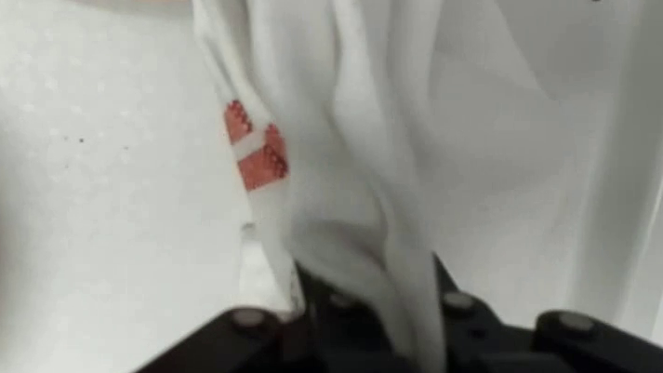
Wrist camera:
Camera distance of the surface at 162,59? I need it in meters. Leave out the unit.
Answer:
0.227
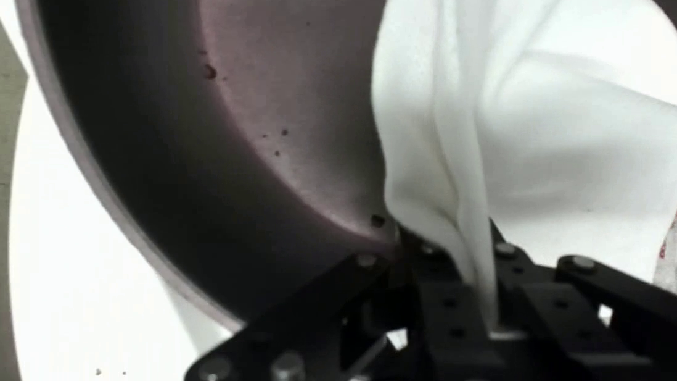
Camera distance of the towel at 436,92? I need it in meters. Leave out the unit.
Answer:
0.139
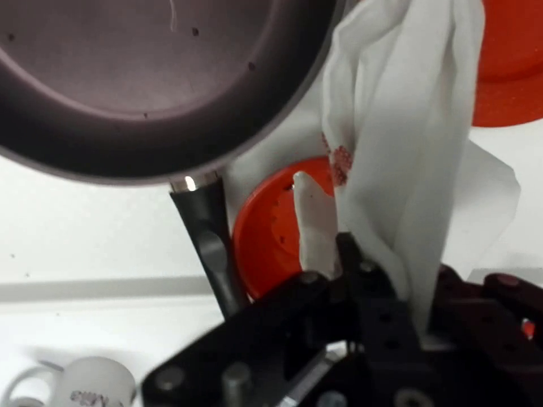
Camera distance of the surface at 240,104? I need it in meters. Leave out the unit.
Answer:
0.331
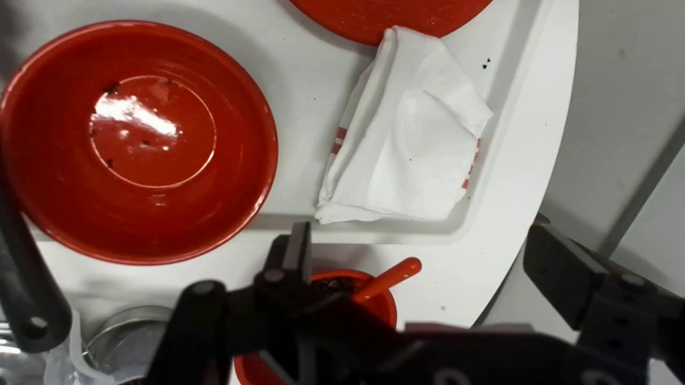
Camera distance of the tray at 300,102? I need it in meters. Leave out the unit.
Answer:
0.332
